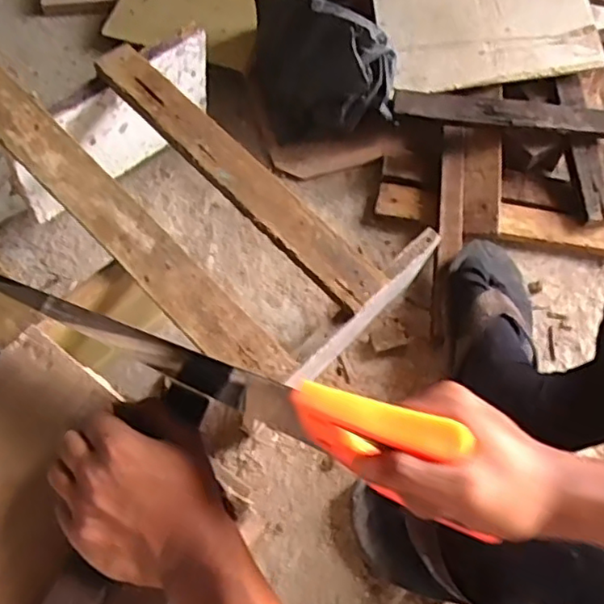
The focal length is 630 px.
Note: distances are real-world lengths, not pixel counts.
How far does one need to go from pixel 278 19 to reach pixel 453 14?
0.23 meters

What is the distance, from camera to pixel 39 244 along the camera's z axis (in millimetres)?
763

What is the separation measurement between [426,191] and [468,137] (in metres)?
0.08

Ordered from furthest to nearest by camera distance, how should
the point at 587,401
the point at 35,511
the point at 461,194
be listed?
1. the point at 461,194
2. the point at 587,401
3. the point at 35,511

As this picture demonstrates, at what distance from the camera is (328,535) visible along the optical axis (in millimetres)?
636

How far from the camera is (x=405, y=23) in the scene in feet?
2.66

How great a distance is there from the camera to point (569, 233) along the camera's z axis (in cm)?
76.5

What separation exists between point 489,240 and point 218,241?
0.33m

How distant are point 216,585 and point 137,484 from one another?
77mm

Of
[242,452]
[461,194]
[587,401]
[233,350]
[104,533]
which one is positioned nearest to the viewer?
[104,533]

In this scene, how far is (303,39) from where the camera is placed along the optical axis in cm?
78.0

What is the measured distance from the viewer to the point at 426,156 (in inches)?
31.60

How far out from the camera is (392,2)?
0.83 m

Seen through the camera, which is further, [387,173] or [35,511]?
[387,173]

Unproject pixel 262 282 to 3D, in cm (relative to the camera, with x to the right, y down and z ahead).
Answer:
(-4.7, -2.4, 75.5)

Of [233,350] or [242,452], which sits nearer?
[233,350]

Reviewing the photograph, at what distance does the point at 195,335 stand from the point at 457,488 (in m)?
0.28

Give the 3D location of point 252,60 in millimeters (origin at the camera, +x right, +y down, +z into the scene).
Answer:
(-65, -317, 823)

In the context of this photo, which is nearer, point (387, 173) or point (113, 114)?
point (113, 114)

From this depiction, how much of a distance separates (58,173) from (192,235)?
22.5 cm

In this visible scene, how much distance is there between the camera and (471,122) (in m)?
0.76

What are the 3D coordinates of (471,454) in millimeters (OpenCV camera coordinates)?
(86, 78, 320)

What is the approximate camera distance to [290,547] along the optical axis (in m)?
0.63
